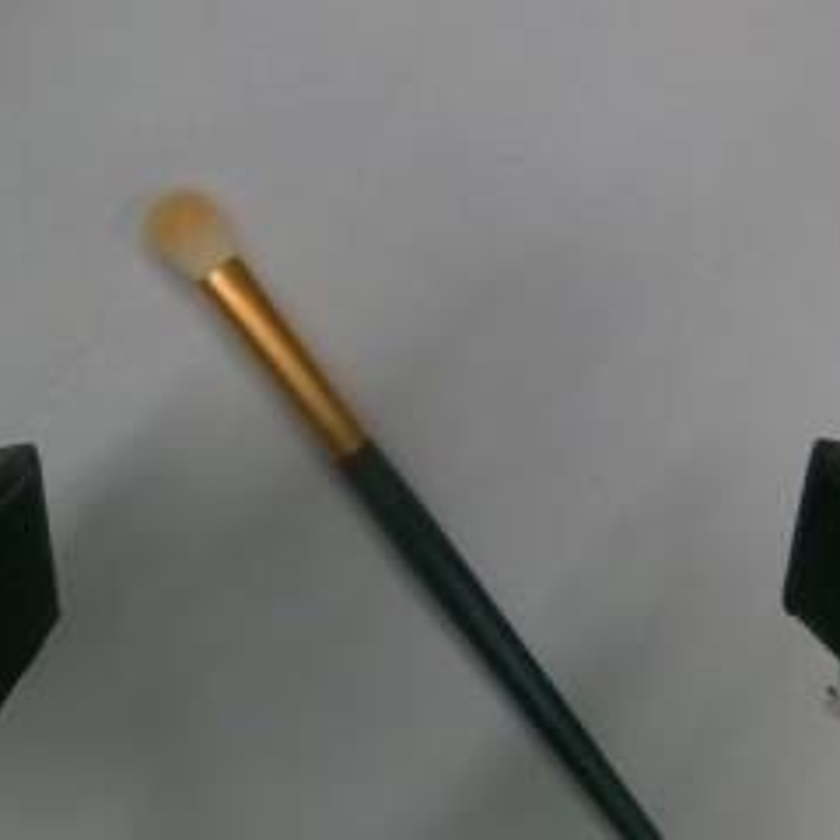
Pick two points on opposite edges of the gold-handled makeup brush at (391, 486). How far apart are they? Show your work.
True size: about 13.2 cm
Edges: (164, 196), (632, 794)
Apparent size = sqrt((632 - 164)^2 + (794 - 196)^2) = 759 px
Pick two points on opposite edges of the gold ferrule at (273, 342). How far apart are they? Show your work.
True size: about 3.6 cm
Edges: (217, 267), (354, 449)
Apparent size = sqrt((354 - 217)^2 + (449 - 267)^2) = 228 px
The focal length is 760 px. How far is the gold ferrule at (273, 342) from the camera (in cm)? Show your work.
Depth = focal length * true size / apparent size = 760 * 3.6 / 228 = 12.0 cm
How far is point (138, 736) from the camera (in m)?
0.121
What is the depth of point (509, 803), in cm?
13.4
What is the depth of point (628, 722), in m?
0.138
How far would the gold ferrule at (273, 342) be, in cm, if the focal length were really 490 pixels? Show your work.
Depth = focal length * true size / apparent size = 490 * 3.6 / 228 = 7.7 cm
